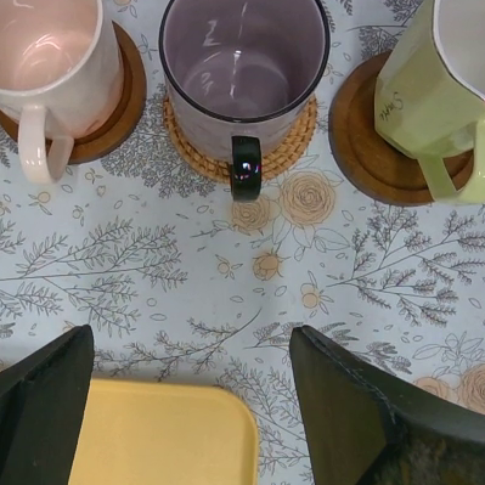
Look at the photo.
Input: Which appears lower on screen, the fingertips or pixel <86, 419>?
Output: pixel <86, 419>
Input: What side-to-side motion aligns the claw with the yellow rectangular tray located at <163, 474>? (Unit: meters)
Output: left by 0.020 meters
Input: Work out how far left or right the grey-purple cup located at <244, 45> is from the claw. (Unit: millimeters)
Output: right by 33 millimeters
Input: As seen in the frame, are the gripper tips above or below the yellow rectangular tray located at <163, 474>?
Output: above
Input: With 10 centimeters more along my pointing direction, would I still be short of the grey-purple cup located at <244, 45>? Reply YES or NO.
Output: YES
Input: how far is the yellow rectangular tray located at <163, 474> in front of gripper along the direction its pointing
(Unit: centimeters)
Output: 2.4 centimeters
